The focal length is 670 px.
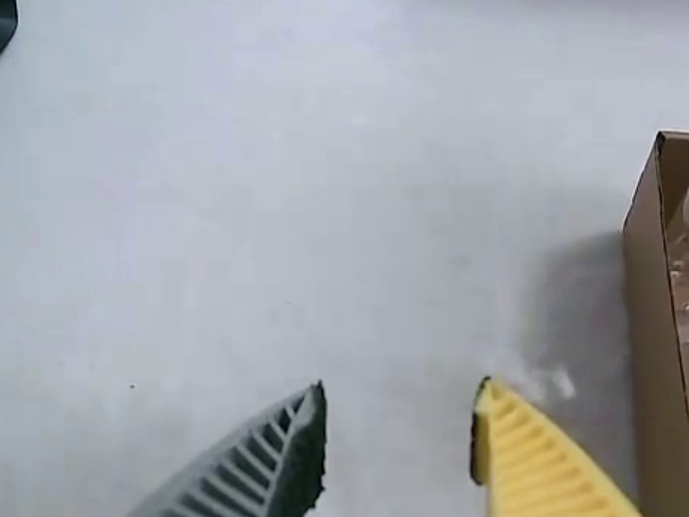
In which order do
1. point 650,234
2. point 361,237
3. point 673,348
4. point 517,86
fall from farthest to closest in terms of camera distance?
1. point 517,86
2. point 361,237
3. point 650,234
4. point 673,348

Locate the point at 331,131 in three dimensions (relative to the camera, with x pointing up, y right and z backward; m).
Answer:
(0.062, -0.006, -0.331)

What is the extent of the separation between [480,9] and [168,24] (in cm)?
18.3

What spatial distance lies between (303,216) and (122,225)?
0.078 m

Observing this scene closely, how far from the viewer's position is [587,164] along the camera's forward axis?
0.306 m

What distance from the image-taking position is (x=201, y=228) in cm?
29.2

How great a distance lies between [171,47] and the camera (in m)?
0.387

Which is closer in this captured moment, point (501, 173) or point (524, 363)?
point (524, 363)

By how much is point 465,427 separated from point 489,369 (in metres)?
0.025

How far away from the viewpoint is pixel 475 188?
29.9 cm

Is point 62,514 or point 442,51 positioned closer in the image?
point 62,514

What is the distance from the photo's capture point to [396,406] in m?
0.232

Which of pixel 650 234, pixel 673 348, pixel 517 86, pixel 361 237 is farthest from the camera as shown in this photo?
pixel 517 86

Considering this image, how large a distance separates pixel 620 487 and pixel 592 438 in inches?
0.69

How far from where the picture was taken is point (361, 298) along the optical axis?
26.3 centimetres

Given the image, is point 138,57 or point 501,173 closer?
point 501,173

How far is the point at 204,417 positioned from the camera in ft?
0.769

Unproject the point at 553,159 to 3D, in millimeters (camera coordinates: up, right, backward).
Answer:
(46, 97, -309)

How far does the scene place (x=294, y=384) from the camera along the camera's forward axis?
0.788ft

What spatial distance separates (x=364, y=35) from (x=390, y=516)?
0.272 meters

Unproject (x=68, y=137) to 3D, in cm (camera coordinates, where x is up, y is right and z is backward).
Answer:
(5.9, -13.5, -33.9)

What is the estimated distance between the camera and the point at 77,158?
0.327 m

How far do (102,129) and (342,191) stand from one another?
5.07 inches
